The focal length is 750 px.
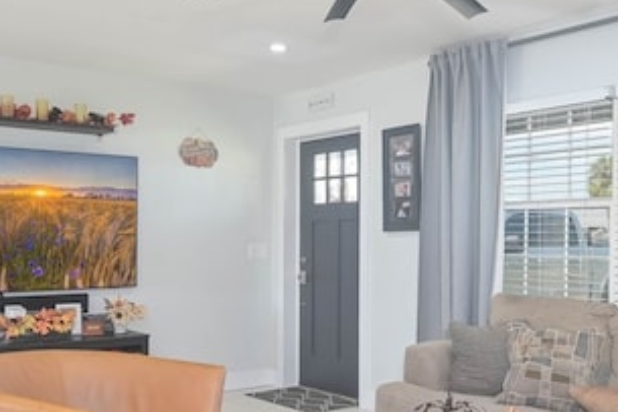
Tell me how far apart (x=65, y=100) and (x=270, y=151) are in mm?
1805

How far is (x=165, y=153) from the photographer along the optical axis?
239 inches

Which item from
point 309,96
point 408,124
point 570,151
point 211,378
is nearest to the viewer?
point 211,378

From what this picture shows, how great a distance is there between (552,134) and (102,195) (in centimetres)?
327

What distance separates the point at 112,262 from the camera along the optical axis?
5.69 metres

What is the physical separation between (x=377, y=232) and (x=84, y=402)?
282cm

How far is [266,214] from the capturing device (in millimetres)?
6630

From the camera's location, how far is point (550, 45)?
437cm

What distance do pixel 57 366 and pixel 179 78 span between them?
3257 mm

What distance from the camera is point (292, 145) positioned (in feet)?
21.7

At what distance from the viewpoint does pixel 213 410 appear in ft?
9.97

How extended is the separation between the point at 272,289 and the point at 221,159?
48.0 inches

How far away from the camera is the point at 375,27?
14.5ft

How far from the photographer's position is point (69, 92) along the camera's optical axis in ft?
18.5

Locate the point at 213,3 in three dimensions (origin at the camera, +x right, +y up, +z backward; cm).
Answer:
(-50, 108, -407)

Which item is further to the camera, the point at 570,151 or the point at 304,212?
the point at 304,212

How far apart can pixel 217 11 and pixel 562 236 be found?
2.35 m

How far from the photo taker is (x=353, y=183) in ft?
19.5

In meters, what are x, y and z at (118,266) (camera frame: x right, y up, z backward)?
(-1.42, -0.46, -5.72)

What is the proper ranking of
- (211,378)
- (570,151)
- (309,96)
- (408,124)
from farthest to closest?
(309,96), (408,124), (570,151), (211,378)

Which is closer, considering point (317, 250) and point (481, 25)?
point (481, 25)

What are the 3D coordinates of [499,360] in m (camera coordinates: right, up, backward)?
(1.00, -0.81, -3.84)
